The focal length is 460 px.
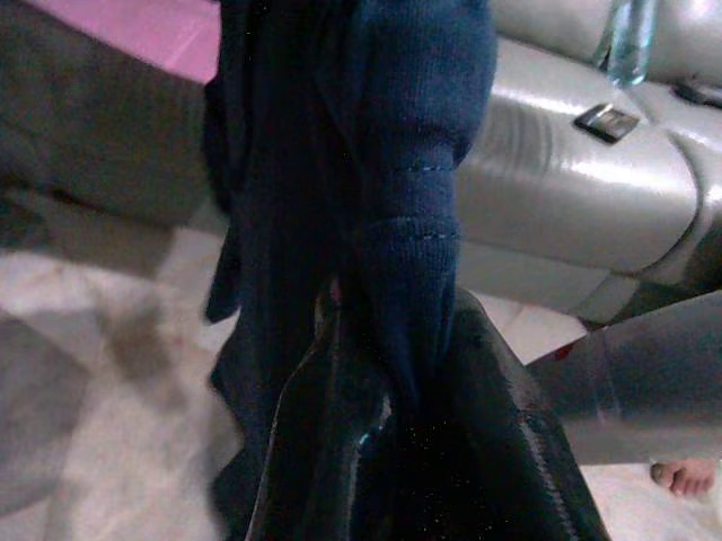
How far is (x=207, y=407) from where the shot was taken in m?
0.735

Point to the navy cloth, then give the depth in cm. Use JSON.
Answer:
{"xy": [382, 215], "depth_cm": 6.5}

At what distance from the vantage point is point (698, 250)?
87.2cm

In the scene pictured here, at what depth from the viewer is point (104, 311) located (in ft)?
2.594

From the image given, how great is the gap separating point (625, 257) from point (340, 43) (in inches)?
38.13

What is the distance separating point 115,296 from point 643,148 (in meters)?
1.003

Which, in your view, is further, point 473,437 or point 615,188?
point 615,188

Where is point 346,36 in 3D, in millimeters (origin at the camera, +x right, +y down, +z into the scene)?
(-3, -38, 73)

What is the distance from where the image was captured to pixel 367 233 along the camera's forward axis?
2.59 inches

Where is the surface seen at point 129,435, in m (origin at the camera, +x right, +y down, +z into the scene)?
(-0.351, 0.247, 0.677)

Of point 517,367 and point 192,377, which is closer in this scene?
point 517,367

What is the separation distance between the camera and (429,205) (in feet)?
0.213

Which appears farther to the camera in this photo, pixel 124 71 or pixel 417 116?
pixel 124 71

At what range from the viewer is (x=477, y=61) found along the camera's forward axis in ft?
0.242

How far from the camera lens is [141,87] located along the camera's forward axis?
616 mm

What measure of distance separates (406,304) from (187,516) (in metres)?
0.714

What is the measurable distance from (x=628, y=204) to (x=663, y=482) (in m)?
0.556

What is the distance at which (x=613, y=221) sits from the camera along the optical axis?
0.829 metres
